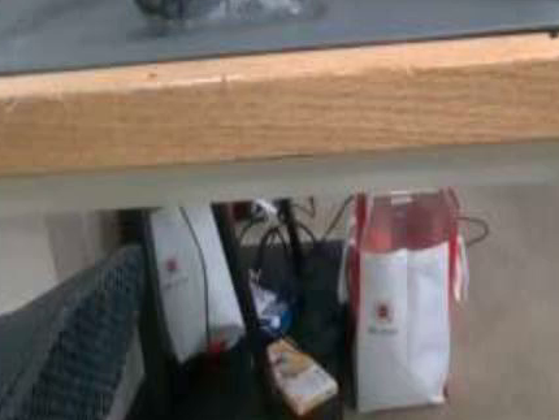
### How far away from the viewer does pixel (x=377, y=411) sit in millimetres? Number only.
1272

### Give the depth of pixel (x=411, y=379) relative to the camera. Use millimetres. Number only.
1261

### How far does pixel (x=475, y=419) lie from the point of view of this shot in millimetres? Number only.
1213

